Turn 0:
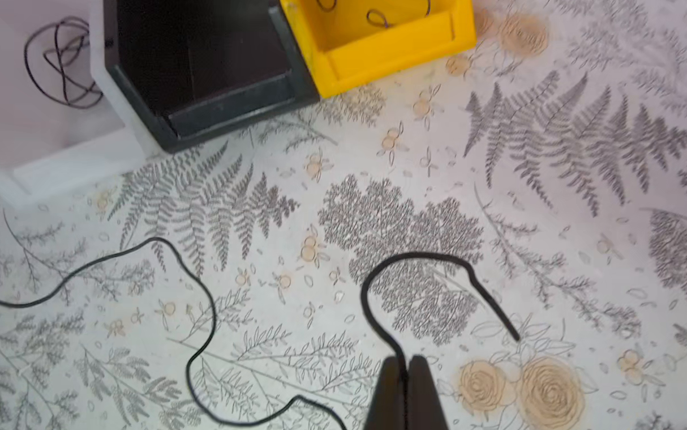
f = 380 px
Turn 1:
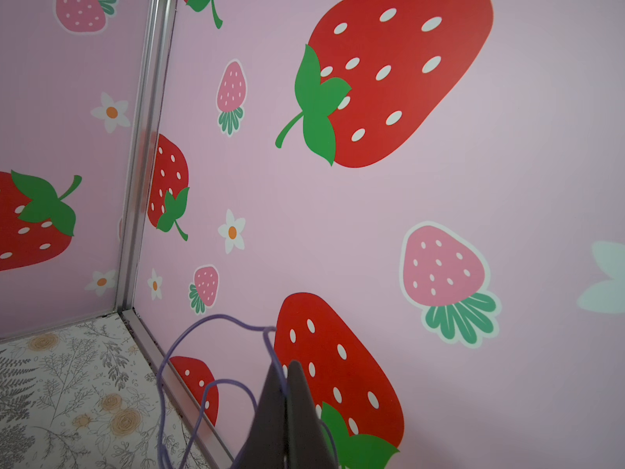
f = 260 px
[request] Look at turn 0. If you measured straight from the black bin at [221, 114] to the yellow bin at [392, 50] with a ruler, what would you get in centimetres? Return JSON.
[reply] {"value_cm": 13.1}
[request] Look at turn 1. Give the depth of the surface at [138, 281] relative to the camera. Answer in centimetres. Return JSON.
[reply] {"value_cm": 56.4}
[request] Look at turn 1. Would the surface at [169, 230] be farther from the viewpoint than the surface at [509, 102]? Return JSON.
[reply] {"value": true}
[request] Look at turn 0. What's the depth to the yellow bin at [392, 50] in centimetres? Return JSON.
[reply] {"value_cm": 25.7}
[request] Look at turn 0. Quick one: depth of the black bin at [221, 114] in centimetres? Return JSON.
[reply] {"value_cm": 28.7}
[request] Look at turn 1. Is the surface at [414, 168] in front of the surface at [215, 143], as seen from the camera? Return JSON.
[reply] {"value": true}
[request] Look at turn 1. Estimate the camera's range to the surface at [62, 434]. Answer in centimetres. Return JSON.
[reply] {"value_cm": 32.3}
